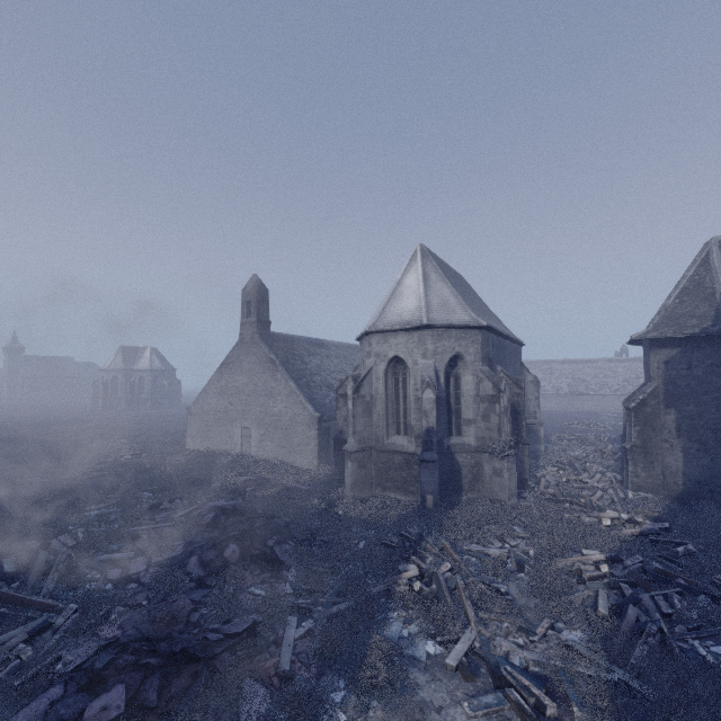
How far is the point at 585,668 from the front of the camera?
6340mm

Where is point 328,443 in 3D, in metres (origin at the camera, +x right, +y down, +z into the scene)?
(-2.01, 5.18, 22.56)

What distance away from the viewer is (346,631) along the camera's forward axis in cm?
741

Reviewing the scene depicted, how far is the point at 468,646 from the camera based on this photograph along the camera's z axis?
22.8 ft

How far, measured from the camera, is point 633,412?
653 inches

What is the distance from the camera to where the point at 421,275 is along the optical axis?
17047mm

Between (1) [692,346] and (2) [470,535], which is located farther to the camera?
(1) [692,346]

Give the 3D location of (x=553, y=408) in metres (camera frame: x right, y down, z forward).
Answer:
(33.41, 8.28, 62.34)

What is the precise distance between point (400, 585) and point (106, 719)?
5741 mm

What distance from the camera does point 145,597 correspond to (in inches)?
340

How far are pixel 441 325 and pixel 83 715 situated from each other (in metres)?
14.0

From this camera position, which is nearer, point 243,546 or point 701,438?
point 243,546

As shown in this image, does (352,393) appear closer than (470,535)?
No

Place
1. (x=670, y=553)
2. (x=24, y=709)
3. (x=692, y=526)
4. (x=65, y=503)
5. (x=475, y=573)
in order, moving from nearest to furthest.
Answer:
1. (x=24, y=709)
2. (x=475, y=573)
3. (x=670, y=553)
4. (x=692, y=526)
5. (x=65, y=503)

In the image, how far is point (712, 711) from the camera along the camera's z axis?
5430 millimetres

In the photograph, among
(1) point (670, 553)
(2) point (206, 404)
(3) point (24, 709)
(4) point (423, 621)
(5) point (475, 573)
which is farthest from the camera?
(2) point (206, 404)

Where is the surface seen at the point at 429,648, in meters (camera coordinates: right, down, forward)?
(1.36, 5.66, 7.09)

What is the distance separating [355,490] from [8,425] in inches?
2078

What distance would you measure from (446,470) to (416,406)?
2.90 meters

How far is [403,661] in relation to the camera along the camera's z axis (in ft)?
21.7

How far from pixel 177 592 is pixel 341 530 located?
16.1 feet

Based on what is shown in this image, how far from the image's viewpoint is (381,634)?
7023 millimetres

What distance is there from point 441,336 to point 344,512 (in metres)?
8.11
